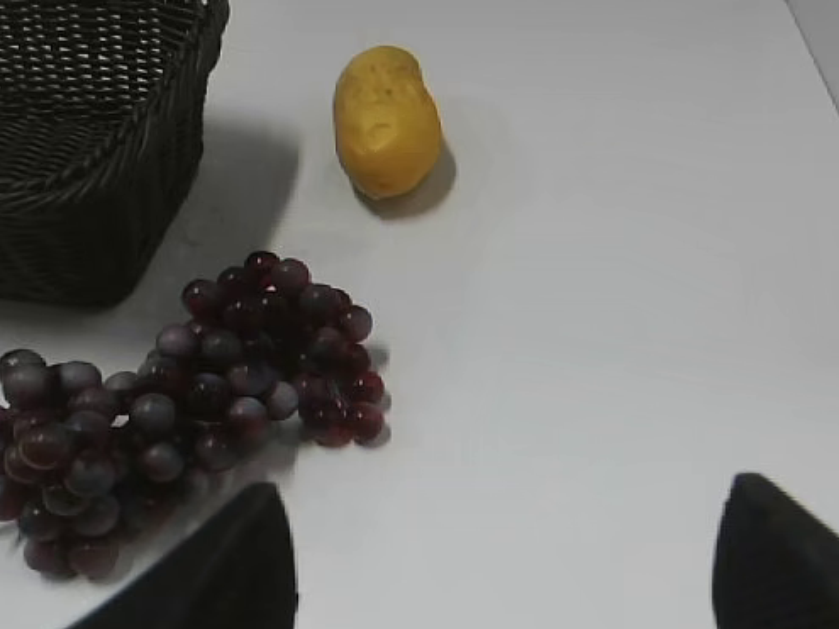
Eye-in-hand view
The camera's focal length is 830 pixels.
Query: Could you work out how far sideways the hand must move to line up with the grapes?
Result: left: 12.1cm
Query: Does the mango appear on the right-hand side relative to the gripper? Yes or no?
Result: no
Query: To center the gripper's aim on the mango, which vertical direction in the camera picture?
Result: up
Query: Measured only along the gripper's pointing direction, how far away from the fingertips is the mango?
Result: approximately 35.6cm
Query: How far to go forward till I'm level with the grapes?
Result: approximately 18.4cm
